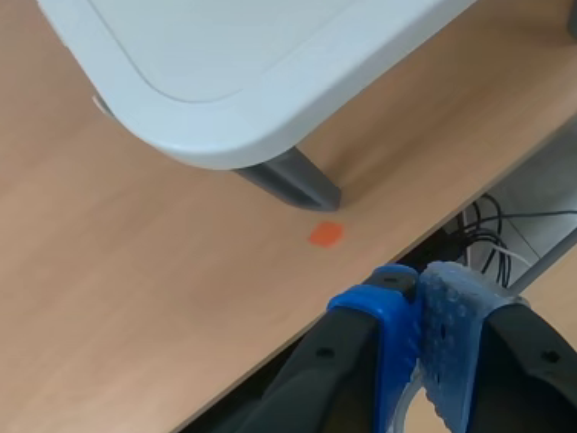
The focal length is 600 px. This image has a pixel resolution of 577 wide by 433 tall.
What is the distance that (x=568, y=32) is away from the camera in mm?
439

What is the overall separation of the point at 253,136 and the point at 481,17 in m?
0.281

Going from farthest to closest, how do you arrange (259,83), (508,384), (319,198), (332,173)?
(332,173)
(319,198)
(259,83)
(508,384)

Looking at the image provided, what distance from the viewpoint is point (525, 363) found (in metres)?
0.084

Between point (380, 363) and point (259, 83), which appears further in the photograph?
point (259, 83)

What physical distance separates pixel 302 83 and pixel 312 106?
0.011 meters

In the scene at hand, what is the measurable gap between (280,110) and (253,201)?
23.7 cm

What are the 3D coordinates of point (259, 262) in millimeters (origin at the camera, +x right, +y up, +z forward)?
(-22, -38, 490)

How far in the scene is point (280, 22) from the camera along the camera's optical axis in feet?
0.886

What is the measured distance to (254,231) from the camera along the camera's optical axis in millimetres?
495

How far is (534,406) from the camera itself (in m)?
0.081

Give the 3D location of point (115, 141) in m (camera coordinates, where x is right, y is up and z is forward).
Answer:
(-0.147, 0.063, 0.549)

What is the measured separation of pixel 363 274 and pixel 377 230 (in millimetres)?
36

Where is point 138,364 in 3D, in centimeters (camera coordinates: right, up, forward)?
(-12.4, -12.4, 51.0)

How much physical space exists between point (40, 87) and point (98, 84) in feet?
1.081

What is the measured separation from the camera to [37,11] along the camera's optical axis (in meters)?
0.596

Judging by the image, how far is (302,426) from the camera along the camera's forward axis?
74 millimetres

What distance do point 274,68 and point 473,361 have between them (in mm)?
192

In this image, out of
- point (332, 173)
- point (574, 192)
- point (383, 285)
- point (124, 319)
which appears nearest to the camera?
point (383, 285)

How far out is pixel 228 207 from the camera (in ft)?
1.660

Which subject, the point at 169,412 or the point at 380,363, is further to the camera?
the point at 169,412

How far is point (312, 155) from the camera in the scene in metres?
0.489
